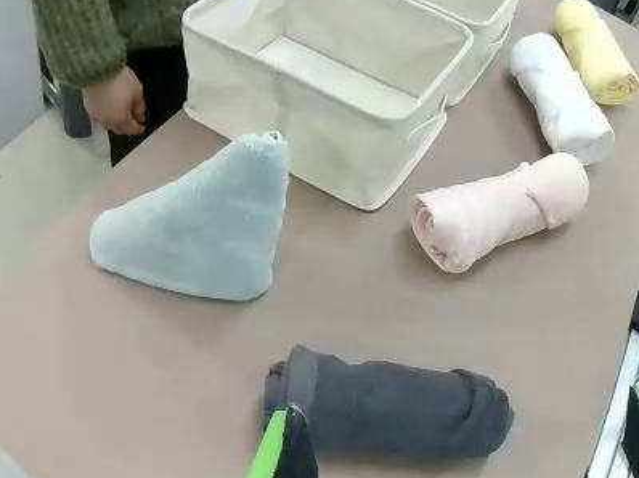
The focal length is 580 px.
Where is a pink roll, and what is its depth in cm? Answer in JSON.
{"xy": [464, 220], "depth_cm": 57.6}
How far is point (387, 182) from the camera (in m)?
0.631
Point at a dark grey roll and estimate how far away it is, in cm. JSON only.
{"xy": [374, 406], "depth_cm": 44.3}
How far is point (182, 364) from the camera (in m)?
0.498
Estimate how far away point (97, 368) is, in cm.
47.3
